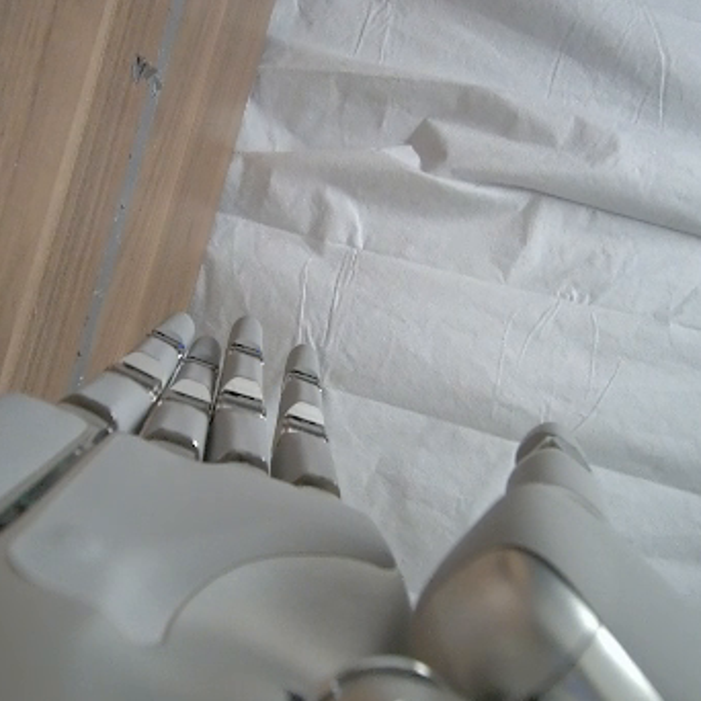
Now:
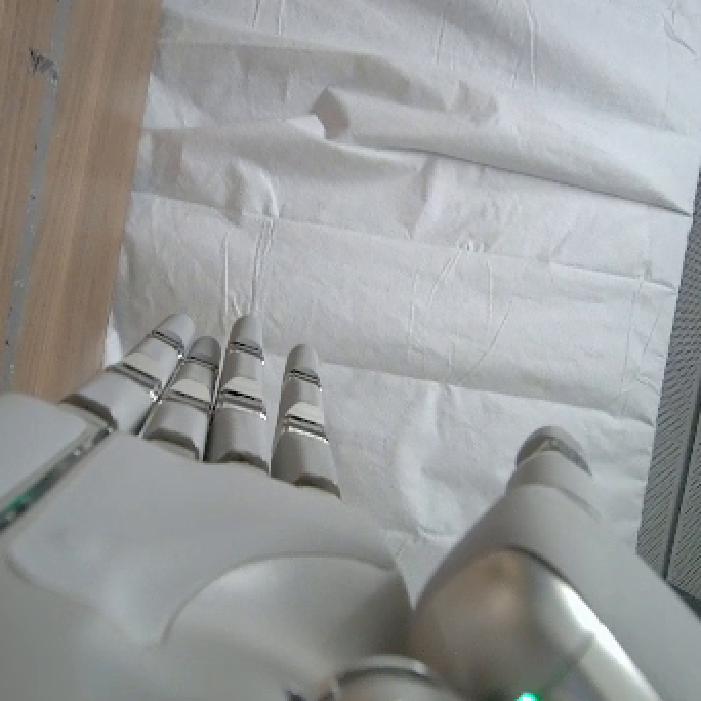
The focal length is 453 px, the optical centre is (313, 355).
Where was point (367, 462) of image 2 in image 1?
[437, 524]
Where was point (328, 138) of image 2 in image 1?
[424, 170]
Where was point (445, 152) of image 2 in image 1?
[552, 192]
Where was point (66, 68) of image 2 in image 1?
[170, 80]
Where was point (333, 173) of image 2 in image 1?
[425, 206]
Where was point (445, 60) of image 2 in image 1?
[560, 94]
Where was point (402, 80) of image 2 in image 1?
[510, 114]
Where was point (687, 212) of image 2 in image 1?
out of view
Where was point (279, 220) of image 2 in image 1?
[363, 251]
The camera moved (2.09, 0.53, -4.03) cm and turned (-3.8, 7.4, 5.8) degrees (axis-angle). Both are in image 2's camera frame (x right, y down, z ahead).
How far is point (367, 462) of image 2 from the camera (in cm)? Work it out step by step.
In image 1: (437, 524)
Lens distortion: small, but non-square pixels can throw off triangulation
Estimated depth ≈ 65.2 cm
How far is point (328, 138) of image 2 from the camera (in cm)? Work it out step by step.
In image 1: (424, 170)
Lens distortion: small, but non-square pixels can throw off triangulation
Estimated depth ≈ 62.1 cm
